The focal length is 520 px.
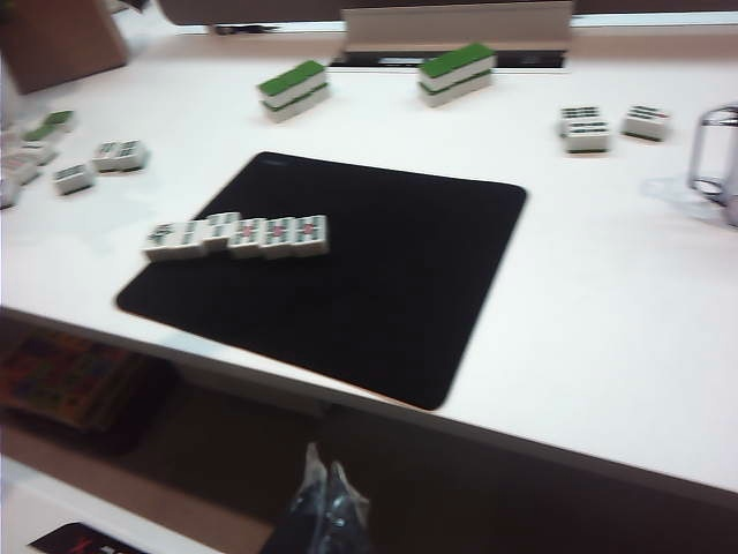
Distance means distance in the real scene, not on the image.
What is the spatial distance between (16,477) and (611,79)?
2.595ft

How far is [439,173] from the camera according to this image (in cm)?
61.7

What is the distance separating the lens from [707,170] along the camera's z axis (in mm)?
545

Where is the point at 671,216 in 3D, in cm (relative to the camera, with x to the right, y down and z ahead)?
(28.4, -5.6, 50.6)

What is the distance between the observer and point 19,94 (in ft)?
3.074

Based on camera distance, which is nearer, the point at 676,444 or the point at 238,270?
the point at 676,444

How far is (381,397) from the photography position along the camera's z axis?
421mm

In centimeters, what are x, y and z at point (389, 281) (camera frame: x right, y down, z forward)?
(1.3, 0.6, 50.3)

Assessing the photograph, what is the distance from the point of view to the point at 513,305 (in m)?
0.461

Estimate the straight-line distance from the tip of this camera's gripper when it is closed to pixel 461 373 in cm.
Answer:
33.7

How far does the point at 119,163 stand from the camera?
0.725m

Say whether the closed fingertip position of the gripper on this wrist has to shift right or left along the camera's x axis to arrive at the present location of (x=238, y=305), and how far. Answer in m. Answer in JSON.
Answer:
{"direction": "left", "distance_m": 0.126}

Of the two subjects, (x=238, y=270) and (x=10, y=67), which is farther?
(x=10, y=67)

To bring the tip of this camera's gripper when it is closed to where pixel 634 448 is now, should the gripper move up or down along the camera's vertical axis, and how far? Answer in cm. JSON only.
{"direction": "down", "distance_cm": 8.1}

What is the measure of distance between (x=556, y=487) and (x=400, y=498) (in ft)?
1.111

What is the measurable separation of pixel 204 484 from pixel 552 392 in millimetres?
1113

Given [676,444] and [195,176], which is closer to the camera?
[676,444]

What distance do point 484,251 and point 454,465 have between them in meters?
0.835

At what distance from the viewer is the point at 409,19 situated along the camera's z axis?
866 millimetres

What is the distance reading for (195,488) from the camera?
1270mm

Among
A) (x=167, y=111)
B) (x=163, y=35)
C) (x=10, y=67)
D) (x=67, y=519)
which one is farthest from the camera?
(x=163, y=35)

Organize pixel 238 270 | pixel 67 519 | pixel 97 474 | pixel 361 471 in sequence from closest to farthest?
pixel 67 519 → pixel 238 270 → pixel 361 471 → pixel 97 474

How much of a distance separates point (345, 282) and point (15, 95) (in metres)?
0.803

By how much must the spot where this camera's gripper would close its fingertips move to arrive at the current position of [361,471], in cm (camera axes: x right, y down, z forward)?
(-2.4, 42.2, 113.6)

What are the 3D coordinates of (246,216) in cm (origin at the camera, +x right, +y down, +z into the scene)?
(-15.2, -6.9, 61.4)

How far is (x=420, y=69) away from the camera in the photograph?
718 millimetres

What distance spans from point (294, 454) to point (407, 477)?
11.26 inches
